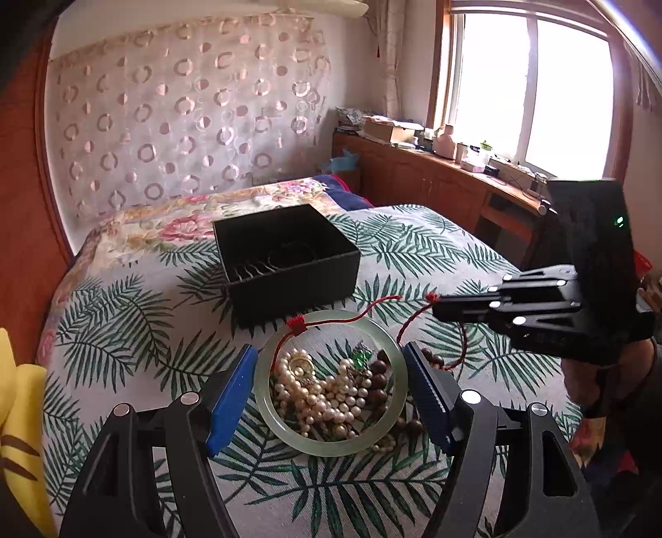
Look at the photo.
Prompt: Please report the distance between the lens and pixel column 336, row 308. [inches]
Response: 10.4

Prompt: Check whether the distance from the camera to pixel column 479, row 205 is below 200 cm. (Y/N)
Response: Y

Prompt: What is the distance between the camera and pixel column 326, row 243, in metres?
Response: 0.300

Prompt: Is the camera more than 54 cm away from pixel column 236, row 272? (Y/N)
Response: N

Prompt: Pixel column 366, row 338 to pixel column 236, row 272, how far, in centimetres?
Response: 16.5

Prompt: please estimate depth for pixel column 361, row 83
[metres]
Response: 1.840

